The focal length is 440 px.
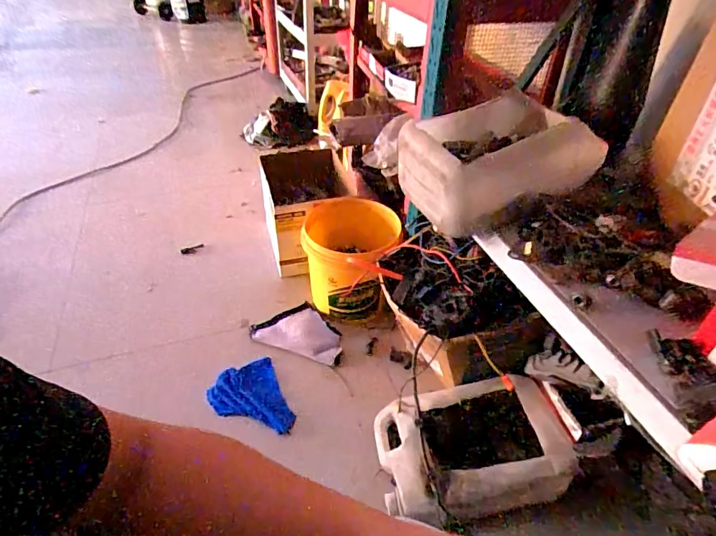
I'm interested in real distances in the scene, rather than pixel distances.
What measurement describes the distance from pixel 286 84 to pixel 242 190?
90.8 cm

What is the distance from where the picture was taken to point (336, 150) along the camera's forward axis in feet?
4.57

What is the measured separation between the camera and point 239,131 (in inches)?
80.82

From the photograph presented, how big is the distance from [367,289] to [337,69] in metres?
1.52

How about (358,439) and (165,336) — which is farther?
(165,336)

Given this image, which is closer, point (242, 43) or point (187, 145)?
point (187, 145)

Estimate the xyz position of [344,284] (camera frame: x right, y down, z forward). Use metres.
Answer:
(-0.034, 0.043, 1.126)

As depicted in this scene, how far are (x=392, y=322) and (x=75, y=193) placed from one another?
1.21 metres

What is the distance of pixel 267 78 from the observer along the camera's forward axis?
2.38 metres

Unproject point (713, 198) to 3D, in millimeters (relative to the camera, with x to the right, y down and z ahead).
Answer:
(538, -105, 666)

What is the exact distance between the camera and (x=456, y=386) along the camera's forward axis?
93.9cm

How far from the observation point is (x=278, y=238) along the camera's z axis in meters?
1.26

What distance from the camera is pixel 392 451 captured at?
871mm

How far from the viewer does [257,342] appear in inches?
44.64

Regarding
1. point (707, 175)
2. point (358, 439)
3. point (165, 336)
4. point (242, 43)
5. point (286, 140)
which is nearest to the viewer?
point (707, 175)

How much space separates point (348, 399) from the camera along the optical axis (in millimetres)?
1043

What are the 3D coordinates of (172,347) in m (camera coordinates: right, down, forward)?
(-0.475, 0.205, 1.128)

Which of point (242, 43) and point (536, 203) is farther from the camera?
point (242, 43)

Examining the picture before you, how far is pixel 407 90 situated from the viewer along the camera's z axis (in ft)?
3.62

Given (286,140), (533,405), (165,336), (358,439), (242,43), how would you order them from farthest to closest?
(242,43), (286,140), (165,336), (358,439), (533,405)

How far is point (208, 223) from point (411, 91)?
848 millimetres

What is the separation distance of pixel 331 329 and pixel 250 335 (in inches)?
8.27

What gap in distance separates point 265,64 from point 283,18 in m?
0.51
